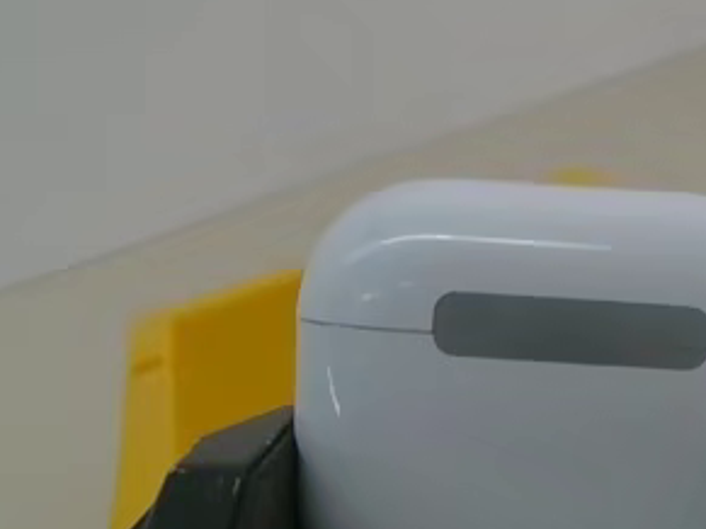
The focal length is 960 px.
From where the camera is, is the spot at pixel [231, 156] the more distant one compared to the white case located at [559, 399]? Yes
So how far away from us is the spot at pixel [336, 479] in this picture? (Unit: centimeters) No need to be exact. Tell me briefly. The spot at pixel [336, 479] sits 9 centimeters from the camera.
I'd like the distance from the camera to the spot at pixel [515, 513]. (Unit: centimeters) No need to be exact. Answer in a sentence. Seen from the camera, the spot at pixel [515, 513] lies at a depth of 8 centimeters.
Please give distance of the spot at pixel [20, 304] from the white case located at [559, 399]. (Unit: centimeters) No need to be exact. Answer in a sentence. The distance of the spot at pixel [20, 304] from the white case located at [559, 399] is about 47 centimeters.
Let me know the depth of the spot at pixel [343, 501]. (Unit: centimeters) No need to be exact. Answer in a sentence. The picture puts the spot at pixel [343, 501] at a depth of 9 centimeters.
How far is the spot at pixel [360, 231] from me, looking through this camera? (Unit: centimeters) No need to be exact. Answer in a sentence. The depth at the spot at pixel [360, 231] is 9 centimeters.
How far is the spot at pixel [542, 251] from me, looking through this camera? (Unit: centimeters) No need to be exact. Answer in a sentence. The spot at pixel [542, 251] is at a depth of 8 centimeters.
